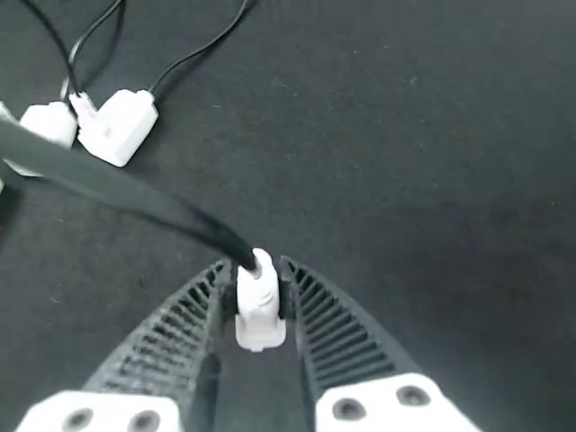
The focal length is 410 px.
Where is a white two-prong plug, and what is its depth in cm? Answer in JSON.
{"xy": [259, 310], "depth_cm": 11.8}
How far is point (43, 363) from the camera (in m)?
0.235
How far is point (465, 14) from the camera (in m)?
0.318
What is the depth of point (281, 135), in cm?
28.5
